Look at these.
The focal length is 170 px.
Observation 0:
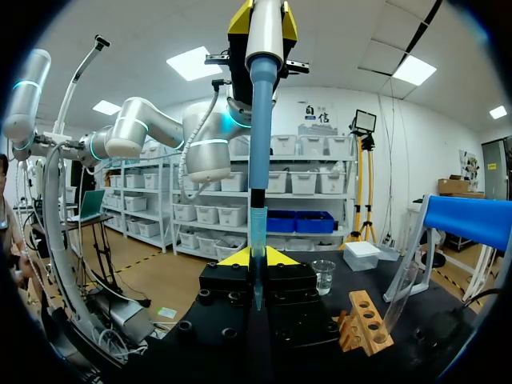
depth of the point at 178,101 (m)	2.69
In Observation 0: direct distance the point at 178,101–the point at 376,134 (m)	3.53
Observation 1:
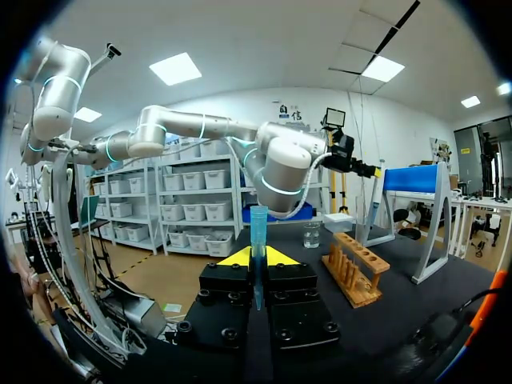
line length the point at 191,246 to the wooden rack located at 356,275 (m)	2.25
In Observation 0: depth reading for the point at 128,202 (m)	2.39
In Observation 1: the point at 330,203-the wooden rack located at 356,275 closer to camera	wooden rack located at 356,275
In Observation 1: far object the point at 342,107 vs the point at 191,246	point at 342,107
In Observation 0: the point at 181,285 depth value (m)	1.41
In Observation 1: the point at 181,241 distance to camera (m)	2.13
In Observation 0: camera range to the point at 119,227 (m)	2.54
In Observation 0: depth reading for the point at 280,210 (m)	2.33
